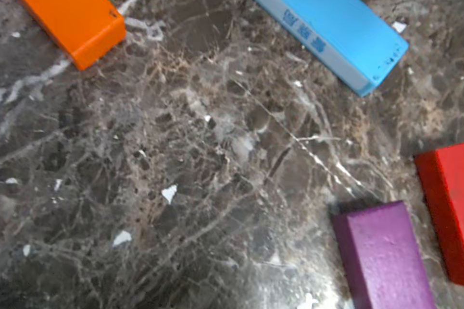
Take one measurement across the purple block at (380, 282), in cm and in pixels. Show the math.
Actual size ≈ 3.3 cm
Edge pixels: (350, 291), (425, 270)
Size in the image = √((425 − 350)² + (291 − 270)²) = 78 px
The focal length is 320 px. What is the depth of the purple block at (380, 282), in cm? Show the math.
Distance = focal length × actual size ÷ size in the image = 320 × 3.3 ÷ 78 = 13.5 cm
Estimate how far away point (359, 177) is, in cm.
16.0
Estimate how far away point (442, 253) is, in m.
0.157
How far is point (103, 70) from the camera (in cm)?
15.6
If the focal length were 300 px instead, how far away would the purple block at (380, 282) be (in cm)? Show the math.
Distance = focal length × actual size ÷ size in the image = 300 × 3.3 ÷ 78 = 12.7 cm
